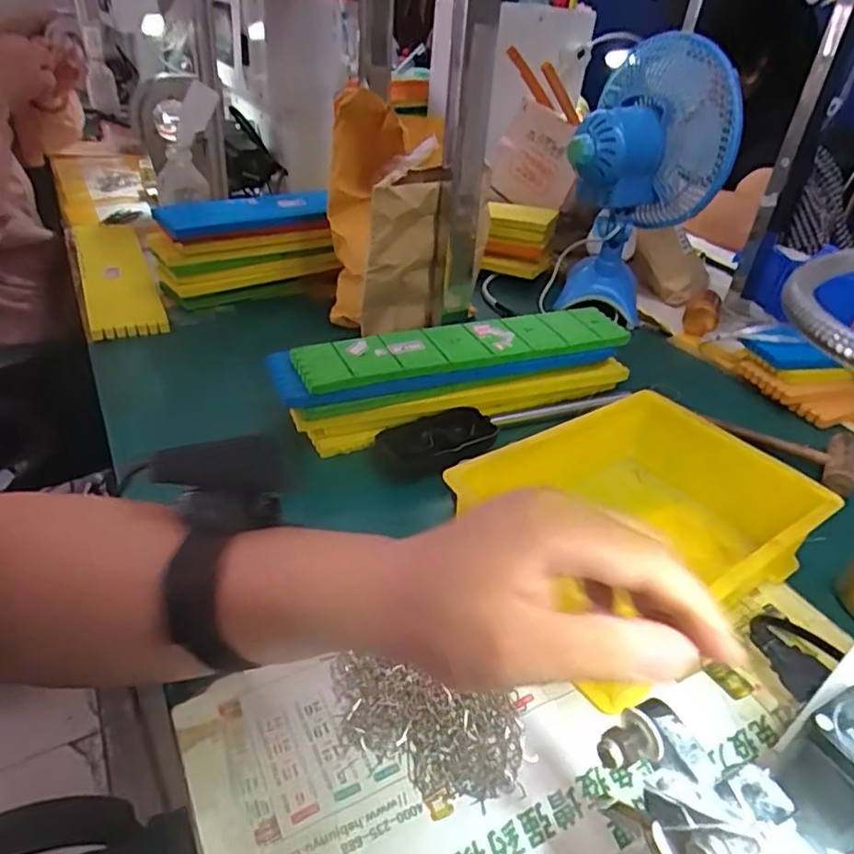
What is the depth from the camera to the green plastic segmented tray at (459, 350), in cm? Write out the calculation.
Edges: (296, 373), (616, 323)
Physical size across the line of sight ≈ 31.8 cm
Size in pixels = √((616 - 296)² + (373 - 323)²) = 324 px
Focal length ≈ 610 px
Distance from the camera = focal length · physical size / size in pixels = 610 · 31.8 / 324 = 59.9 cm
